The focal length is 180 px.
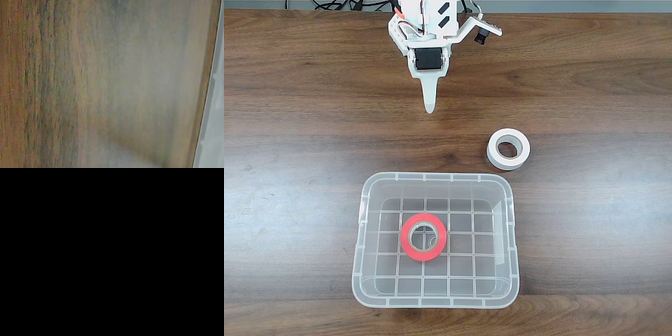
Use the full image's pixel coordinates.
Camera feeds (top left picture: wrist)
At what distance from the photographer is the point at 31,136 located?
140 mm

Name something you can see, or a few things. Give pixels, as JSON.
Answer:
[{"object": "box", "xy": [215, 158]}]

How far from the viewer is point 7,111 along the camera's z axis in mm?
128

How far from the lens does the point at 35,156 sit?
145mm

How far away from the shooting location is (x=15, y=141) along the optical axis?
5.28 inches

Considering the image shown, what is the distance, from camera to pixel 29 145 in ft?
0.462
